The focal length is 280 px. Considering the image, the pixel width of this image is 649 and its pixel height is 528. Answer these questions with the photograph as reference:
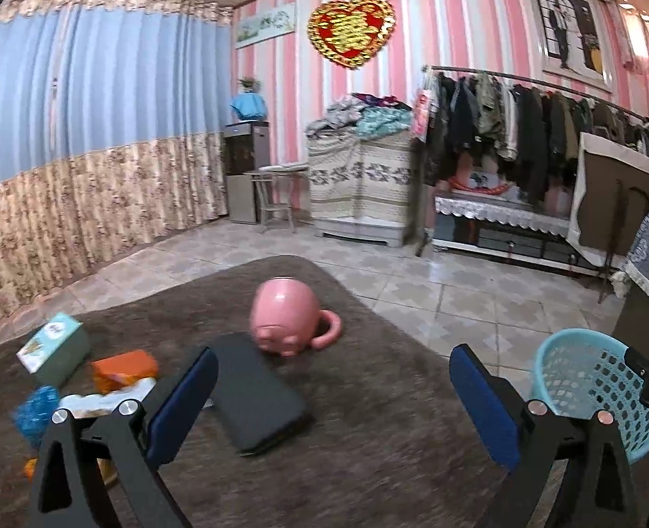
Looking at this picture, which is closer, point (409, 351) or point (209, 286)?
point (409, 351)

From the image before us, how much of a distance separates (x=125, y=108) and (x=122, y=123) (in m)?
0.129

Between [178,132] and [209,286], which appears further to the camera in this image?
[178,132]

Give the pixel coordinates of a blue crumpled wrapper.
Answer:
(36, 413)

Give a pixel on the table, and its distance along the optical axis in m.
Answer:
[355, 459], 0.190 m

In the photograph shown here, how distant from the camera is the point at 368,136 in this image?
5.753 ft

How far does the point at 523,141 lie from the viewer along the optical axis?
4.262 ft

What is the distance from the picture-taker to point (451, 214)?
1.839 meters

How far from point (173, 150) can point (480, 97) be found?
2502 mm

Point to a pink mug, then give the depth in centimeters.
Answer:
(288,319), 29.7 centimeters

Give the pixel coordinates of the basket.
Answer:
(594, 385)

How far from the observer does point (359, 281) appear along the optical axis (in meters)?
1.562

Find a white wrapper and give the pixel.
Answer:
(98,401)

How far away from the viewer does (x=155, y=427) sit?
57 mm

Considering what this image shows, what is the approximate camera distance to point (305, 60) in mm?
2176

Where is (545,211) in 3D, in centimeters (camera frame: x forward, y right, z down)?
(157.3, 159.5, -38.9)

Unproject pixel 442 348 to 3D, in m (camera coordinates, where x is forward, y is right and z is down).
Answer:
(1.013, 0.460, 0.332)

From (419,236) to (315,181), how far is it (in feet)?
3.003

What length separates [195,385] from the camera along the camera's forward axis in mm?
83

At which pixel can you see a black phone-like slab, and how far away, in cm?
(258, 401), 23.4 cm

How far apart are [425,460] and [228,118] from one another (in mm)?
3185

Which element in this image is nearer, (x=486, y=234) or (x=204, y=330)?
(x=204, y=330)

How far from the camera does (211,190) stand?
2.713m
